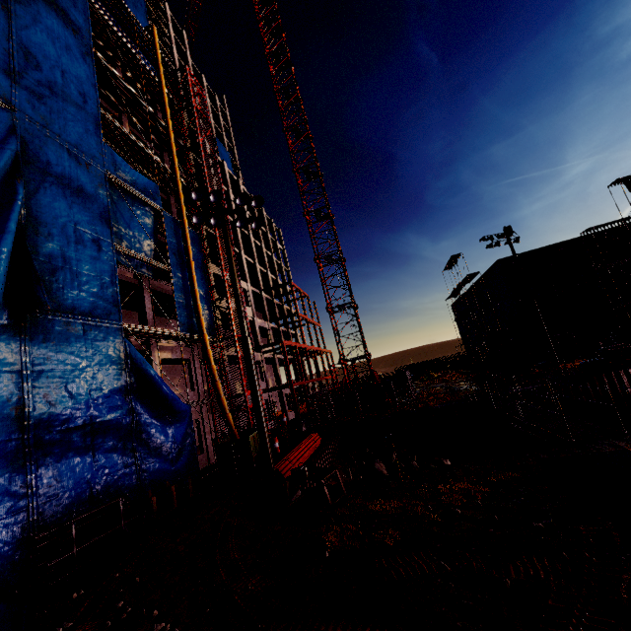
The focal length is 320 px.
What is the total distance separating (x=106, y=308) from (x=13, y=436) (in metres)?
5.86

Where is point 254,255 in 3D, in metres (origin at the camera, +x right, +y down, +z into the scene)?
(-7.66, -7.54, 39.88)

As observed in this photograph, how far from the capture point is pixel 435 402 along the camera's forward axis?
23266 mm

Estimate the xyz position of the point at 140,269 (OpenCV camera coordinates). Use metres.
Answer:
(-9.53, -2.50, 17.19)

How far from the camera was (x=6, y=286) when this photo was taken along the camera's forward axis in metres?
10.1

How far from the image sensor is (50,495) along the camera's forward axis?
31.9 feet

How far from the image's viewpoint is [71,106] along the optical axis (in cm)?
1475

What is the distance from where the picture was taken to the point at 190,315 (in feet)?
64.3

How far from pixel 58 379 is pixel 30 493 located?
3.47 meters

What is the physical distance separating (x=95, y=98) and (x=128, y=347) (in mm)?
13383

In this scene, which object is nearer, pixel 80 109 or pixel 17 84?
pixel 17 84

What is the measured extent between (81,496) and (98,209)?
39.1 ft

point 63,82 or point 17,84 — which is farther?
point 63,82

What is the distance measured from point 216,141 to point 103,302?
40.6 meters

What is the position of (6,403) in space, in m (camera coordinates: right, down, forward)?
(-9.07, 2.59, 9.26)

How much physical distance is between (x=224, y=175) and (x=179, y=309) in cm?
2547

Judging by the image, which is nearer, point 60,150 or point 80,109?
point 60,150

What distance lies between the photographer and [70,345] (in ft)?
38.1

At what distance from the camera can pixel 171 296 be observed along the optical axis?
21906mm

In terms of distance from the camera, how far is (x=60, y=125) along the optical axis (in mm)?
13852

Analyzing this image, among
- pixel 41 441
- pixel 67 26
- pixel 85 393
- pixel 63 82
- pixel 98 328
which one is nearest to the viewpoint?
pixel 41 441

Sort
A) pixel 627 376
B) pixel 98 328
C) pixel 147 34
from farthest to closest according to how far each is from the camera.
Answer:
pixel 147 34
pixel 627 376
pixel 98 328

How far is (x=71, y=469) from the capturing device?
1050 cm
